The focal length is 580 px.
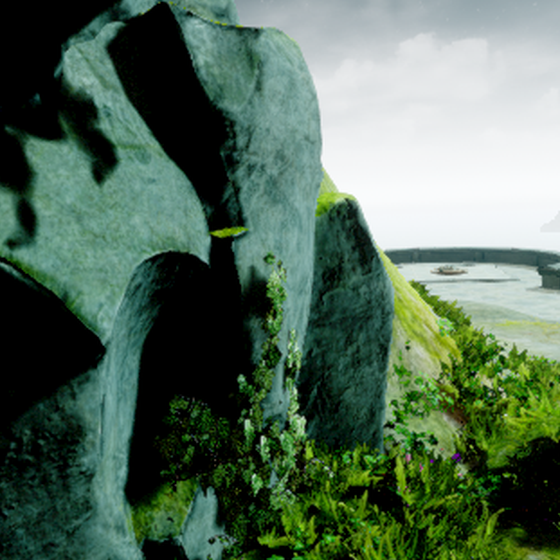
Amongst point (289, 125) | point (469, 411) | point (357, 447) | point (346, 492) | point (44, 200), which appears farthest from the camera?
point (469, 411)

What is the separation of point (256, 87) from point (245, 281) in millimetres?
1654

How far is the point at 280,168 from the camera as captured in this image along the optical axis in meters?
5.07

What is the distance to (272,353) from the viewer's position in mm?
4786

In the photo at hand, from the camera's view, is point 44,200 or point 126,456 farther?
point 126,456

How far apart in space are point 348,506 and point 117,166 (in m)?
3.38

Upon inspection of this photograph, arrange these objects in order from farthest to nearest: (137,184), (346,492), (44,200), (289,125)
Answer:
(346,492) → (289,125) → (137,184) → (44,200)

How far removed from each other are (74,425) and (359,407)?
342 cm

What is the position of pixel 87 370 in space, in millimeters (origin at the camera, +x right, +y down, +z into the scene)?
(-1155, 511, 3538)

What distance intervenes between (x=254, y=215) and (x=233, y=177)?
14.7 inches

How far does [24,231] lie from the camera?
3204mm

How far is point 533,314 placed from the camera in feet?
64.2

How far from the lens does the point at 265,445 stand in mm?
4781

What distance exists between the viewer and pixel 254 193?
480 cm

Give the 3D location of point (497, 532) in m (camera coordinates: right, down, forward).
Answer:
(1.90, 2.15, 5.46)

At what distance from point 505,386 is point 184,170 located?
20.1ft

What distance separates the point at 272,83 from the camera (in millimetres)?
4932

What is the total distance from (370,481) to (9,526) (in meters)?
3.37

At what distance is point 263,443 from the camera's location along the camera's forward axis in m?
4.75

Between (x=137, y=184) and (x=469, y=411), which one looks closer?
(x=137, y=184)

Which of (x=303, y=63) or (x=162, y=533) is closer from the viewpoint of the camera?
(x=162, y=533)

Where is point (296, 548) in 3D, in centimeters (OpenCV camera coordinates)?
(11, 193, 458)

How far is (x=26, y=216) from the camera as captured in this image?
324 cm
